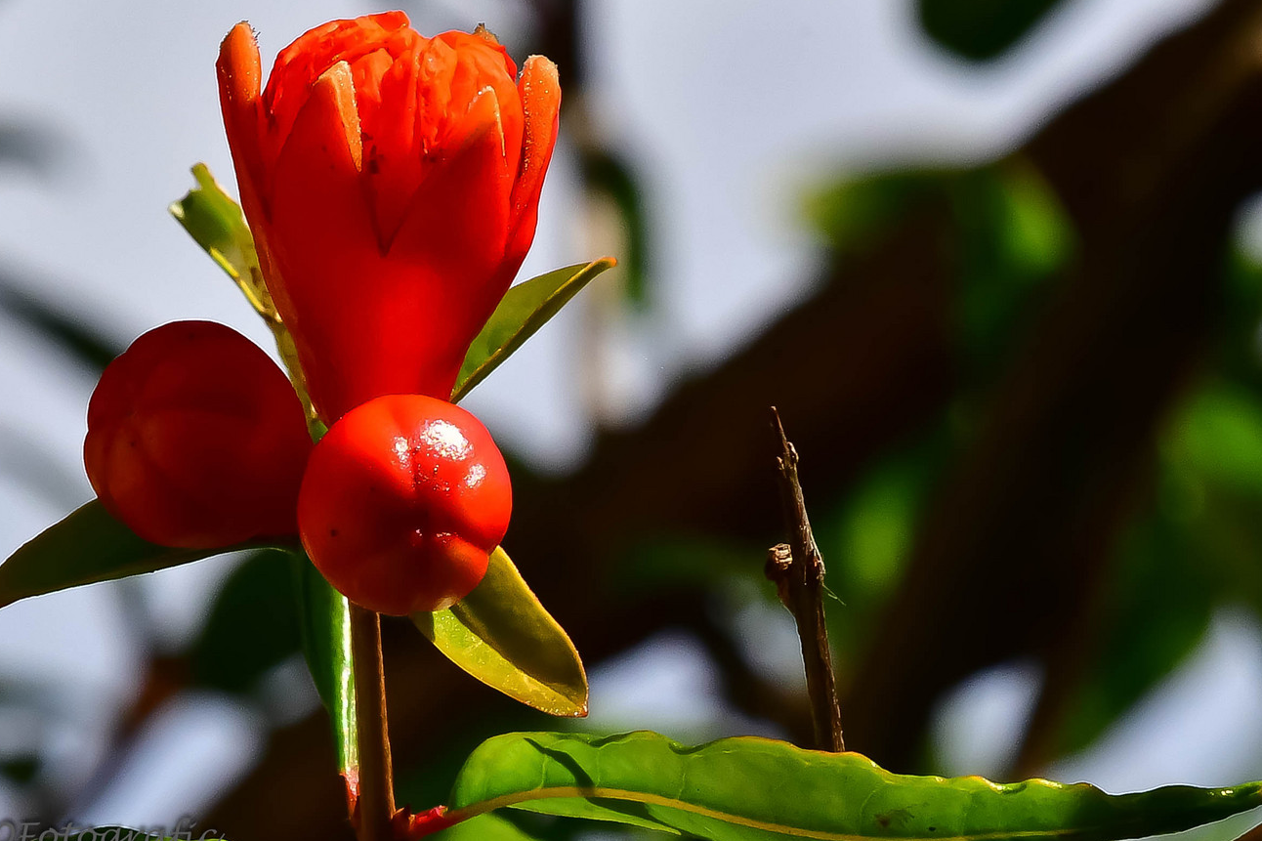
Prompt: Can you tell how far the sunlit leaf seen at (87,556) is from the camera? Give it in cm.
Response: 13.5 cm.

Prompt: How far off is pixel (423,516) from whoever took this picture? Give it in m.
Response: 0.125 m.

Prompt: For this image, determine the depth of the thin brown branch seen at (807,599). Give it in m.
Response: 0.125 m.

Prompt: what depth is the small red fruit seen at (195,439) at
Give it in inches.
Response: 5.1 in.

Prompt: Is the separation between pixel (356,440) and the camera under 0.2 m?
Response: Yes.

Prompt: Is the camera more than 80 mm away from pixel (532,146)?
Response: Yes.

